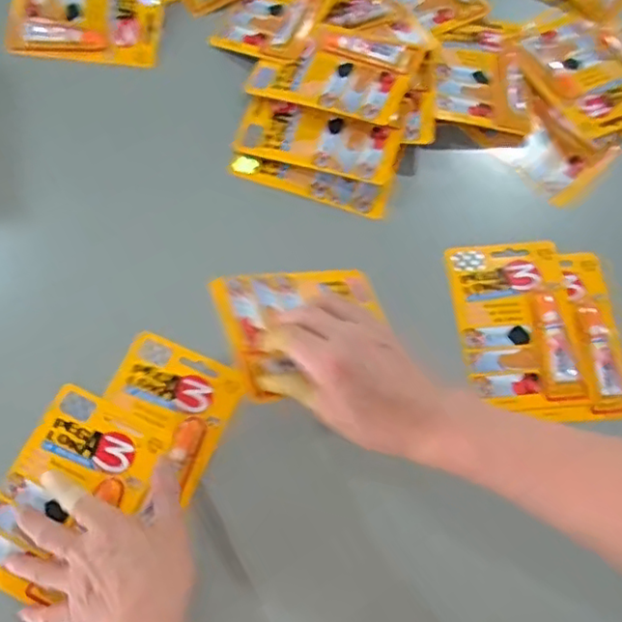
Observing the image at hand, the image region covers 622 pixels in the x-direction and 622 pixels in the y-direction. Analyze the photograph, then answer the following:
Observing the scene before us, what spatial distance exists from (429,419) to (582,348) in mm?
230

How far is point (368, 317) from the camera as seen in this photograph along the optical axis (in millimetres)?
441

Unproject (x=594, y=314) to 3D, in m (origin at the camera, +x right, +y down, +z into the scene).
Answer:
(0.268, 0.003, 0.583)

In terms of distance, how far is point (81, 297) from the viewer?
0.749 m

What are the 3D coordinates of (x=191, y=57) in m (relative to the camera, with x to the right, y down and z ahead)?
(-0.133, -0.282, 0.685)

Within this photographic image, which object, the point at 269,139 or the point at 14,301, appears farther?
the point at 14,301

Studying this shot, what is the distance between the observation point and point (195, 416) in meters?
0.538

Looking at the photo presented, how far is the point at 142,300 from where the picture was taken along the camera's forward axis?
2.527 ft

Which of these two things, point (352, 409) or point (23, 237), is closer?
point (352, 409)

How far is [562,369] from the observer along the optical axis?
55.4 centimetres

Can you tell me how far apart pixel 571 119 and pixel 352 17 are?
0.869 feet

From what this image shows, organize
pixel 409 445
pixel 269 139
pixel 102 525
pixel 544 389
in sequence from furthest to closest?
pixel 269 139 > pixel 544 389 > pixel 102 525 > pixel 409 445

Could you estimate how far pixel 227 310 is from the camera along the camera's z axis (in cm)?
49.0

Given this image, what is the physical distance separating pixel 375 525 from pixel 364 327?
19.2cm

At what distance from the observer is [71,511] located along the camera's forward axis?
0.469 m

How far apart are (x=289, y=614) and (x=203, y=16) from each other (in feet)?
2.007

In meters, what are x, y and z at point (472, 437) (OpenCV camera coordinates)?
(0.104, 0.081, 0.396)

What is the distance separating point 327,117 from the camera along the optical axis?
0.637m

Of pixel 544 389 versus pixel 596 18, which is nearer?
pixel 544 389

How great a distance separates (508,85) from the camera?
25.94 inches

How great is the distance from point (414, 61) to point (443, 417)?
1.355 feet

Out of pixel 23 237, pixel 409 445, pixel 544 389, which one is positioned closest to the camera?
pixel 409 445

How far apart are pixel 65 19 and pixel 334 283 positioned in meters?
0.427
